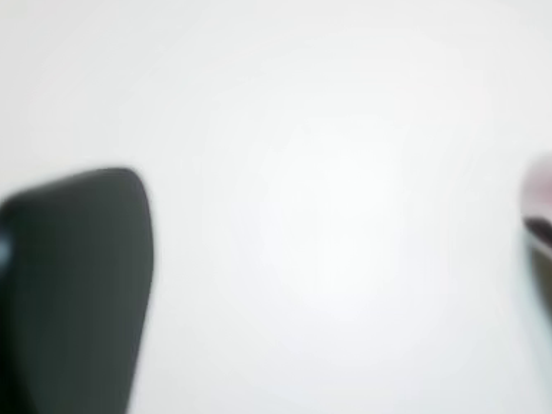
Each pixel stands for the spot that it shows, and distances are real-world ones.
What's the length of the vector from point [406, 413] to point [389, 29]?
0.121 metres
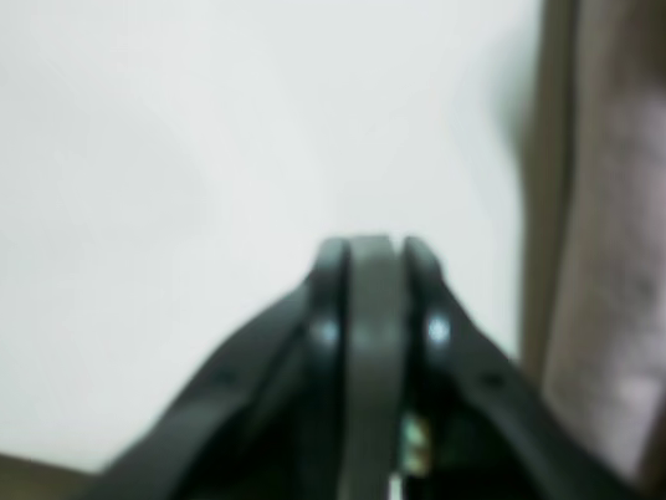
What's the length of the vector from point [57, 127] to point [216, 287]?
0.041 metres
